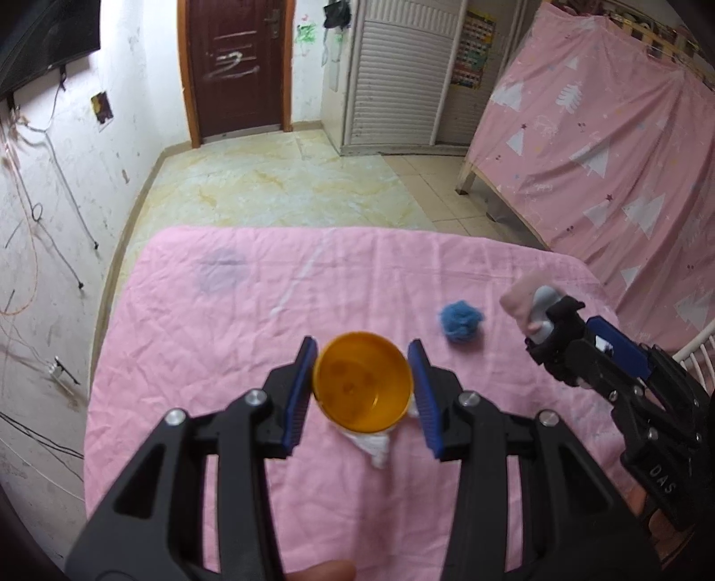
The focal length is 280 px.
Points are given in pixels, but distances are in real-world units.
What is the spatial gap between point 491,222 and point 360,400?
1773mm

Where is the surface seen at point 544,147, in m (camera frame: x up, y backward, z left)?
(0.684, -1.043, -0.927)

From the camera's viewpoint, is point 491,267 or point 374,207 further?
point 374,207

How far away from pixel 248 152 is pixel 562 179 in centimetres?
208.1

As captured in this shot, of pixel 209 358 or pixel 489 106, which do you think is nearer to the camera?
pixel 209 358

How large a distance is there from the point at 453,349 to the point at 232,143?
7.823ft

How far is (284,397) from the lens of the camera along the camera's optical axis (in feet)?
0.256

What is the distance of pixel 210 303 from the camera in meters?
0.207

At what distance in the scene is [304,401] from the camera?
8.7 centimetres

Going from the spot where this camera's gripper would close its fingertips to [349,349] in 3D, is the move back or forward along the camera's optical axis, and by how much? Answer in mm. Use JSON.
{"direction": "back", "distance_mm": 20}

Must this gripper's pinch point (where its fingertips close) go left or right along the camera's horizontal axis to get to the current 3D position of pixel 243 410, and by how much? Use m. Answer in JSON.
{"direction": "left", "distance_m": 0.034}

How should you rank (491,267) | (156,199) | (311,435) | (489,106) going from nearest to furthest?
(311,435), (491,267), (489,106), (156,199)

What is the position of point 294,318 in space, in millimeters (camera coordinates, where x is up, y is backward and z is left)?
(-28, -211, 53)

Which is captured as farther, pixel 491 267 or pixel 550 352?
pixel 491 267

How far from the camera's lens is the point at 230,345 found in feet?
0.621

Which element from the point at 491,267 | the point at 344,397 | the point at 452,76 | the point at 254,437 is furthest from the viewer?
the point at 452,76

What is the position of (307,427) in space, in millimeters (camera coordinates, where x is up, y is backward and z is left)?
(-96, -163, 36)

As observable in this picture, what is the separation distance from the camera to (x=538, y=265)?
282mm

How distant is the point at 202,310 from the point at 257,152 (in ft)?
6.667

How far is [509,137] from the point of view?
3.984 feet

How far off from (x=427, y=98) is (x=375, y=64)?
493 mm

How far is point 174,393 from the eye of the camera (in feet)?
0.516

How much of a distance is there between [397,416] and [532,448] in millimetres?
55

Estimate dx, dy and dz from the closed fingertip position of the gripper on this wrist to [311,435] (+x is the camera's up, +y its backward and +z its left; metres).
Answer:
(-0.066, -0.029, 0.033)

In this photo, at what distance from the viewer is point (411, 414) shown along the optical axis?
0.175 metres

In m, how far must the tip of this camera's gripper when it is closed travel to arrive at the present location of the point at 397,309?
0.103

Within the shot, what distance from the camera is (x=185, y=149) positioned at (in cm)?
182.4
